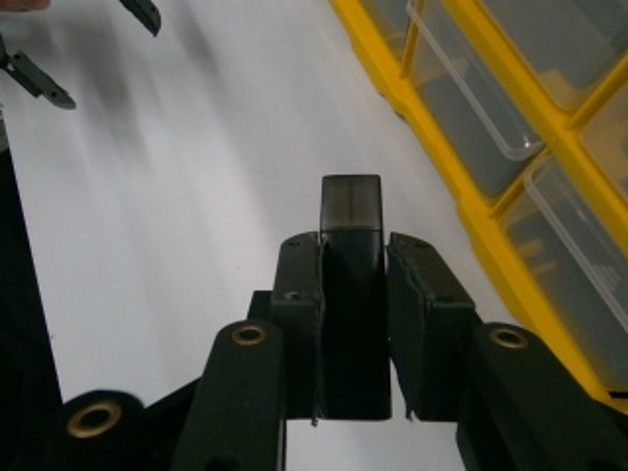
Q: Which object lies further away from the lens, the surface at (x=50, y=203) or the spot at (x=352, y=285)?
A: the surface at (x=50, y=203)
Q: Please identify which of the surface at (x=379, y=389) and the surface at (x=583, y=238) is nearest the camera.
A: the surface at (x=379, y=389)
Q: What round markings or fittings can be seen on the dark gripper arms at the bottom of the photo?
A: Brass-coloured rings
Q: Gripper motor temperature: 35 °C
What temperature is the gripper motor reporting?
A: The gripper motor is reporting 35 °C.
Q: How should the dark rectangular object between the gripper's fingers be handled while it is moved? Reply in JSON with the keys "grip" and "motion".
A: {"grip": "firm but gentle, keeping it centred between the fingers", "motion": "slow and smooth, keeping clear of the yellow frame"}
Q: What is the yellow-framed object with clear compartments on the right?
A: It looks like a storage organizer with clear plastic drawers or bins.
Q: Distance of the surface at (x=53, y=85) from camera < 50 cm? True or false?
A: true
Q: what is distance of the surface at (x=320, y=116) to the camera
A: 33.1 cm
